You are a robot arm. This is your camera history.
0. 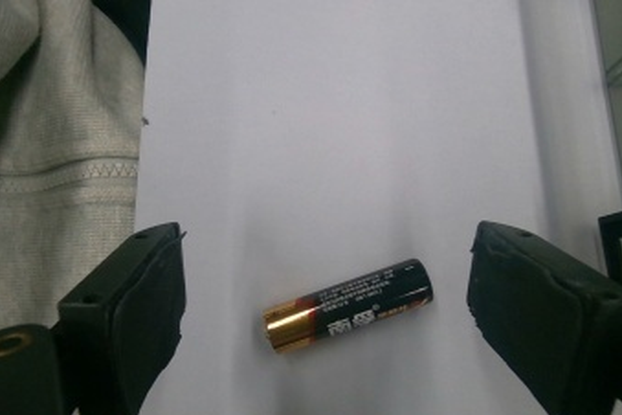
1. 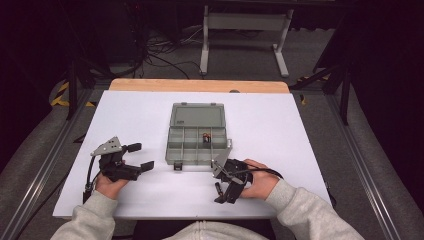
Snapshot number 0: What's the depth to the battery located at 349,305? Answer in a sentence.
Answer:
I'd estimate 4.4 inches.
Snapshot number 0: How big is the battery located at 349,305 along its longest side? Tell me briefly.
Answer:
Probably 1.9 inches.
